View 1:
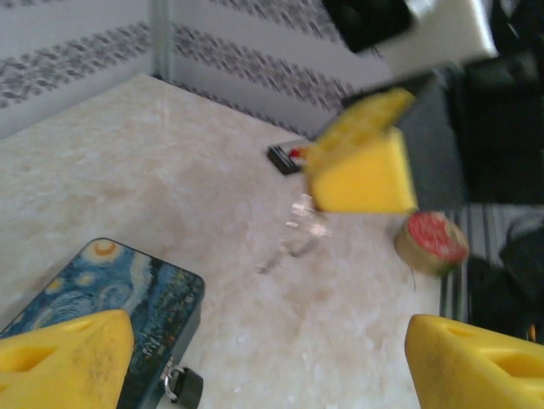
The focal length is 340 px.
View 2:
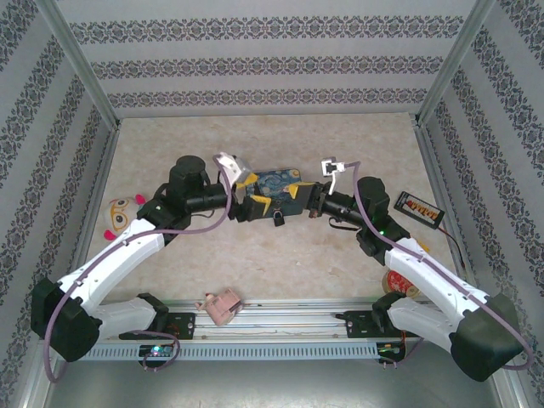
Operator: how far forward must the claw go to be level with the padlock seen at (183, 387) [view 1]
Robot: 5.0 inches.
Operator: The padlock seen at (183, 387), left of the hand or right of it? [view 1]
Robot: Left.
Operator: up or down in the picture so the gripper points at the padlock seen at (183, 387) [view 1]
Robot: Down.
